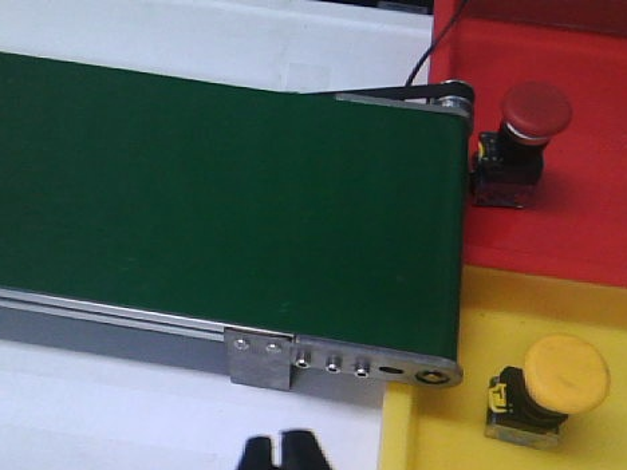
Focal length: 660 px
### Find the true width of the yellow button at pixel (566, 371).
About 3.6 centimetres.

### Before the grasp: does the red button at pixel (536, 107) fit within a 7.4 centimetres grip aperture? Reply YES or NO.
YES.

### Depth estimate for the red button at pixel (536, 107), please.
About 36.4 centimetres.

